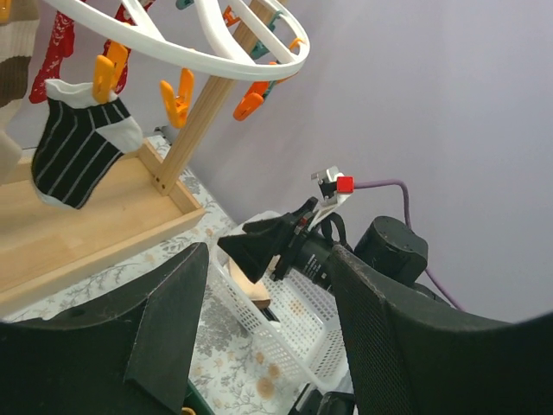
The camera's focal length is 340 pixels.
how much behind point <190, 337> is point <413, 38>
46.0 cm.
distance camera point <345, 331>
11.8 cm.
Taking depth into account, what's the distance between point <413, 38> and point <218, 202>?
57.1 cm.
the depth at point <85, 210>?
65.2 cm.
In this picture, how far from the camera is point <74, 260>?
58.1 cm.
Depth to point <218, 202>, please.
89.8 cm.
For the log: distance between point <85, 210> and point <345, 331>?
66.0 cm.
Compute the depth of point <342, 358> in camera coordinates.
67.6 cm.
